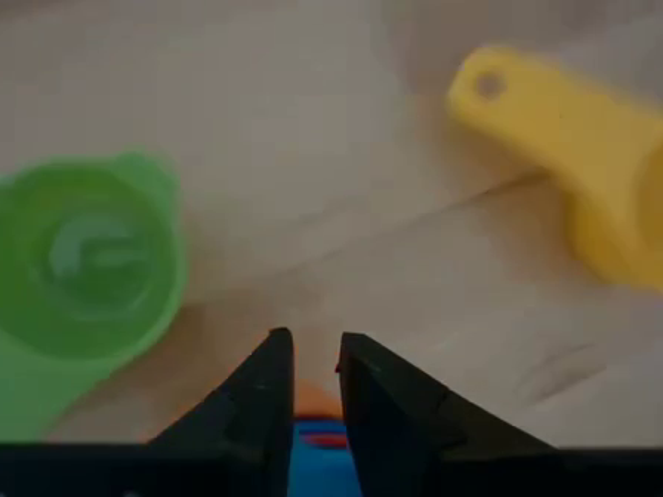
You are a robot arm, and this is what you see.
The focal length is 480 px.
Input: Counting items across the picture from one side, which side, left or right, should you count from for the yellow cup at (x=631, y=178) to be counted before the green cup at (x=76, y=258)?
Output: right
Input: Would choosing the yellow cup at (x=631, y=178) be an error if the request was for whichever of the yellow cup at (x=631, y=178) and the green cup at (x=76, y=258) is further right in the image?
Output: no
